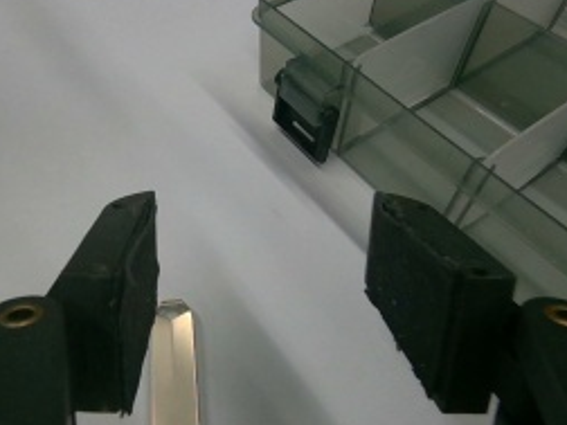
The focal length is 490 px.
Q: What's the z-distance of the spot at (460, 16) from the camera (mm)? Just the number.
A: 170
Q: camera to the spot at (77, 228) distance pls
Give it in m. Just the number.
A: 0.158
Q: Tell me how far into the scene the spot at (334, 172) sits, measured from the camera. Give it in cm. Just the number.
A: 17.9
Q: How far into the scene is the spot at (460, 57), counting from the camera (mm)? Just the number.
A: 192
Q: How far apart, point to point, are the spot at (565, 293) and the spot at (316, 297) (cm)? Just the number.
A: 6.3
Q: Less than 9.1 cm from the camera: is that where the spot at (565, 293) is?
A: no
